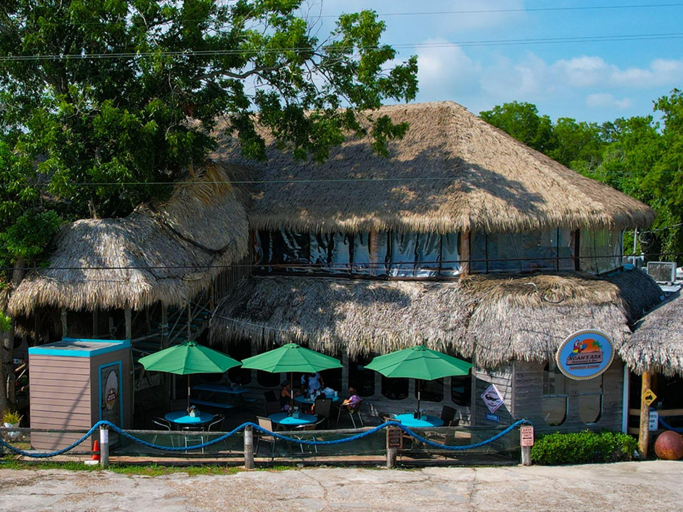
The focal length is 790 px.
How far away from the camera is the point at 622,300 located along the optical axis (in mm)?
18574

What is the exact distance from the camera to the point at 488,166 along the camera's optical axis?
20.8 m

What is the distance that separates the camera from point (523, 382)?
17.3 meters

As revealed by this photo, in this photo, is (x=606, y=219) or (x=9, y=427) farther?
(x=606, y=219)

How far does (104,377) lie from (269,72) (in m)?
8.36

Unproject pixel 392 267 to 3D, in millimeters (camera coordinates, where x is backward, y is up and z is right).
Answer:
(-20216, -300, 1238)

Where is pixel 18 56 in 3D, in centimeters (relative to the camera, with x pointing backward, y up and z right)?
(-1799, 477, -769)

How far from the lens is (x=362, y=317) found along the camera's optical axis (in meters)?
18.5

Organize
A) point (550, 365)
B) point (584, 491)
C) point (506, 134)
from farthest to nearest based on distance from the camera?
point (506, 134) > point (550, 365) > point (584, 491)

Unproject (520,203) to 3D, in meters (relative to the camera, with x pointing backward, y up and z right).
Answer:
(-19.36, 1.24, 4.13)

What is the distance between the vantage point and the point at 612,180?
46.6 m

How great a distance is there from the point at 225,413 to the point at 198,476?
13.7 feet

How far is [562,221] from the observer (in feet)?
63.3

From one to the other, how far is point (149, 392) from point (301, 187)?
22.5 feet

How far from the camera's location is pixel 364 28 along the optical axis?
1861cm

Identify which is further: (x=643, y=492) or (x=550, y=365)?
(x=550, y=365)

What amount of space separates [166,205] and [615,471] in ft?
36.7

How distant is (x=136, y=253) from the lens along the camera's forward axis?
1728 centimetres

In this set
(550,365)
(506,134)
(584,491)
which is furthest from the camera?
(506,134)

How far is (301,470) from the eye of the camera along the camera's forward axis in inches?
597

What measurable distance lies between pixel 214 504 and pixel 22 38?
11.9 m

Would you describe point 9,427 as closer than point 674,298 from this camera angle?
Yes

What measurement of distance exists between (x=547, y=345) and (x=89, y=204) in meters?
10.8
